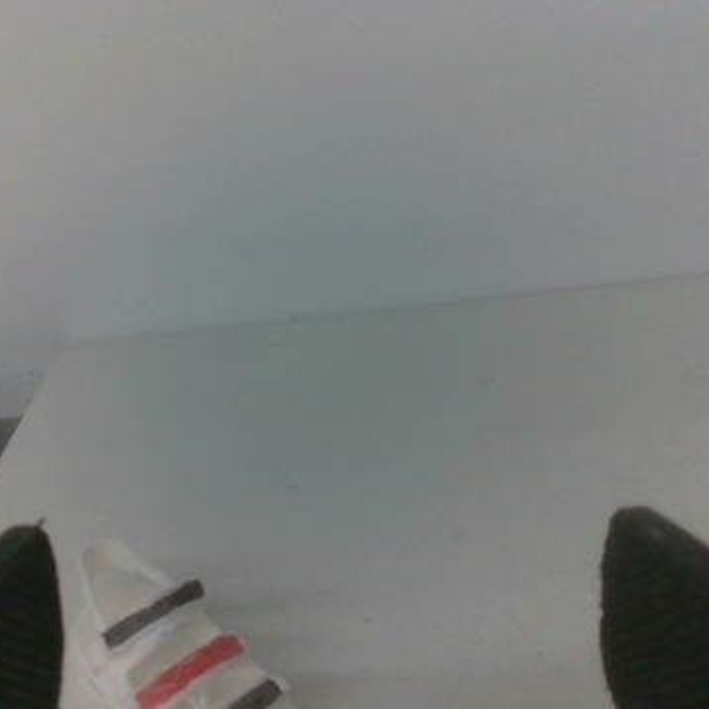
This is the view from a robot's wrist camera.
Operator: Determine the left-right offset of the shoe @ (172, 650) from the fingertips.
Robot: 47 millimetres to the left.
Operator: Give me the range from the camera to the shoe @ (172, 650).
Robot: 296 millimetres.
